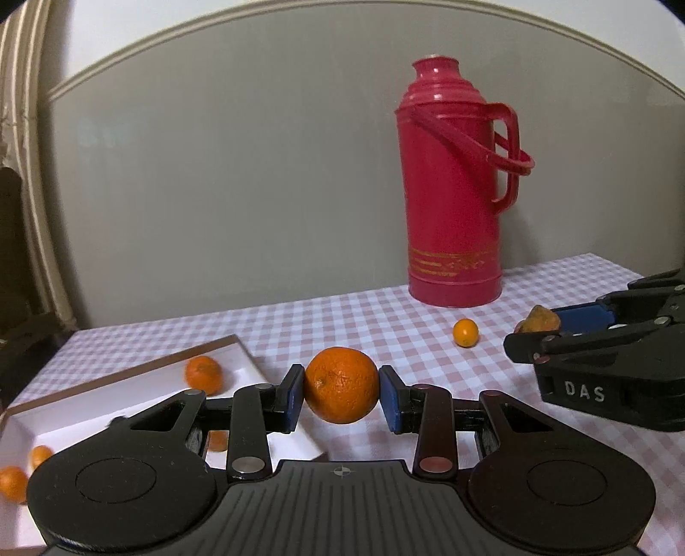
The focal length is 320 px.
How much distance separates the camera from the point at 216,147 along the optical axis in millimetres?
473

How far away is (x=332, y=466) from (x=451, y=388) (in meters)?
0.251

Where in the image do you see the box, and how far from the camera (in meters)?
[240, 355], 0.338 meters

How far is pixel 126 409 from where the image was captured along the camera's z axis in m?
0.282

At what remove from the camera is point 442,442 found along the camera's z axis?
0.231 feet

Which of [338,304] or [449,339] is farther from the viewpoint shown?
[338,304]

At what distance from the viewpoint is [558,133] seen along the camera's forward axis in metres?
0.490

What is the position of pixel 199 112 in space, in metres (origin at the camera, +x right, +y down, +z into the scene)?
(-0.246, -0.314, 0.447)

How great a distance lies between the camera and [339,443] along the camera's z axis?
23.9 centimetres

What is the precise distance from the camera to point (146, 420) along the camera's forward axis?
0.246 ft

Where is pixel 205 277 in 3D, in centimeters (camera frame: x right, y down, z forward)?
(-25.0, -3.2, 55.0)

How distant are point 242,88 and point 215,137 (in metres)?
0.098

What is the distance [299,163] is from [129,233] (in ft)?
1.156

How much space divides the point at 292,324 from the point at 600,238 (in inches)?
28.50

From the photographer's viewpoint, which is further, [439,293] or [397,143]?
[397,143]

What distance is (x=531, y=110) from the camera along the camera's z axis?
1.554 feet

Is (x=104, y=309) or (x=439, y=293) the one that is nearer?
(x=439, y=293)

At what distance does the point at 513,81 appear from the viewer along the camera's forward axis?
453 mm
